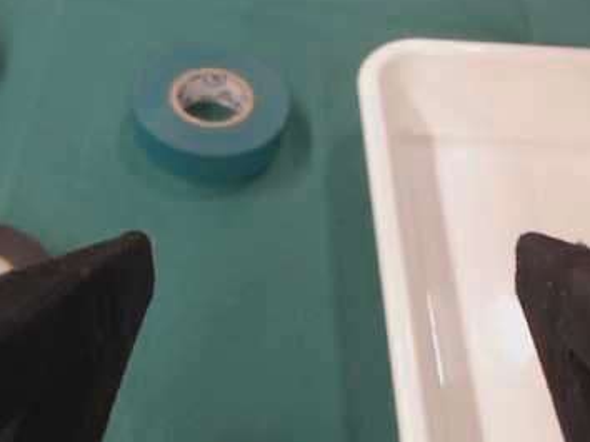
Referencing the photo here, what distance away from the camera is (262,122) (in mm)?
472

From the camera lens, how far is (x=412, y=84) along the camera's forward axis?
1.590ft

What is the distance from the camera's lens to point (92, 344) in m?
0.133

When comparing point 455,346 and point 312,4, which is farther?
point 312,4

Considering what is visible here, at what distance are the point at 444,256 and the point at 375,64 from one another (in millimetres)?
89

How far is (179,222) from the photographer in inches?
17.92

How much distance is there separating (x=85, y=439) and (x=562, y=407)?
0.191 feet

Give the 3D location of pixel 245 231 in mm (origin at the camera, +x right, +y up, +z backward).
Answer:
(-21, -4, -456)

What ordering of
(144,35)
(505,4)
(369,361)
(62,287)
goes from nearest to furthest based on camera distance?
1. (62,287)
2. (369,361)
3. (144,35)
4. (505,4)

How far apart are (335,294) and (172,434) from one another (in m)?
0.090

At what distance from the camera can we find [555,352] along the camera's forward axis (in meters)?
0.136

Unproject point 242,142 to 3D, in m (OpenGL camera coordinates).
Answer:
(-0.022, 0.033, -0.462)

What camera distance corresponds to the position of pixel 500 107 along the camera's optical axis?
1.633 ft

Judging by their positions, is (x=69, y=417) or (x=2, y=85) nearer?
(x=69, y=417)

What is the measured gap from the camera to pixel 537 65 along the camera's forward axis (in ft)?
1.594

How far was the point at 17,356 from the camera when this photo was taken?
0.358ft

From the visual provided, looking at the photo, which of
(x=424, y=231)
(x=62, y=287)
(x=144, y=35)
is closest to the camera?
(x=62, y=287)

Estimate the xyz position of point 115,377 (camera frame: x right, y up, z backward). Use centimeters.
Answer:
(-2.3, -2.0, -14.3)

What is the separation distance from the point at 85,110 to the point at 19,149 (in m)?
0.036

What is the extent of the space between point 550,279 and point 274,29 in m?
0.417

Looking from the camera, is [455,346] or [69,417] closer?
[69,417]

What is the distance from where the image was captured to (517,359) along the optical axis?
1.419 ft

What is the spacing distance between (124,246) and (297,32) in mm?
406
